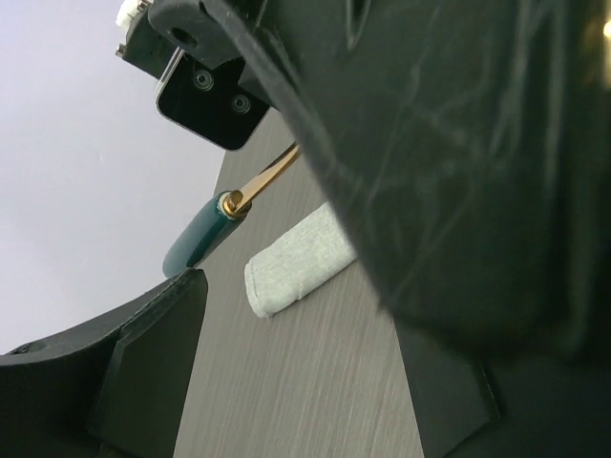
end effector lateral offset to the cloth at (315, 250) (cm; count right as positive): 1.6
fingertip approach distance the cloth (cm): 19.9
